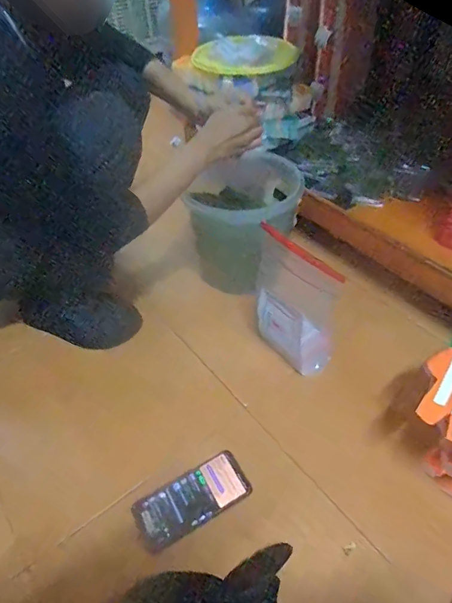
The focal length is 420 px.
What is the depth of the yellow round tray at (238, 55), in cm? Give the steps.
Edges: (191, 55), (299, 55)
True size ≈ 27.2 cm
Size in pixels = 299 - 191 = 108 px
Distance from the camera = focal length · true size / size in pixels = 420 · 27.2 / 108 = 105.8 cm
